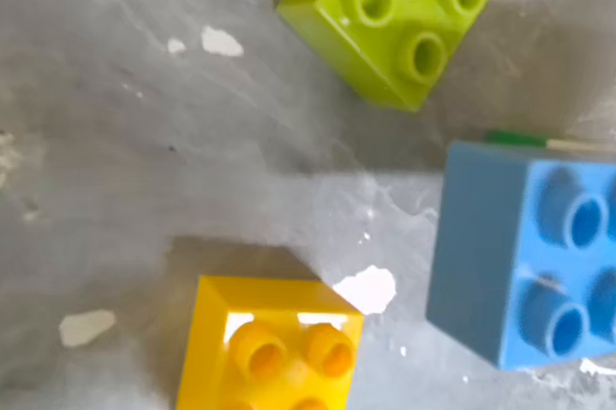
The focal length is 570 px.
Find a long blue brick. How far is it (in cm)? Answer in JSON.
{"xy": [565, 240], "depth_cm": 8.7}
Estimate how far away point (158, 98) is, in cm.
11.4
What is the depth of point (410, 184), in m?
0.147
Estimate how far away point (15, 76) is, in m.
0.101
